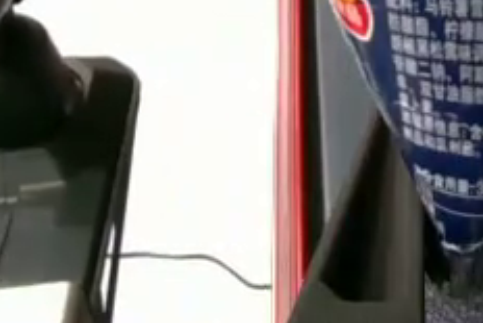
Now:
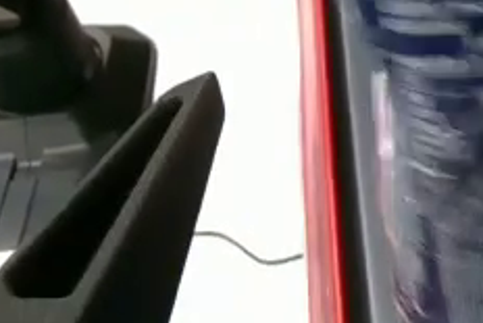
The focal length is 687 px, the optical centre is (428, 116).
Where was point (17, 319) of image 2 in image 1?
on the gripper
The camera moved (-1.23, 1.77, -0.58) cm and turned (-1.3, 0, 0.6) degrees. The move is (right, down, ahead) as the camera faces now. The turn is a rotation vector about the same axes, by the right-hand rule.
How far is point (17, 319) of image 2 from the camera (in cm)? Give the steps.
Same point in image 1: it moves with the camera, so can't triangulate
Depth by eye ≈ 7.4 cm
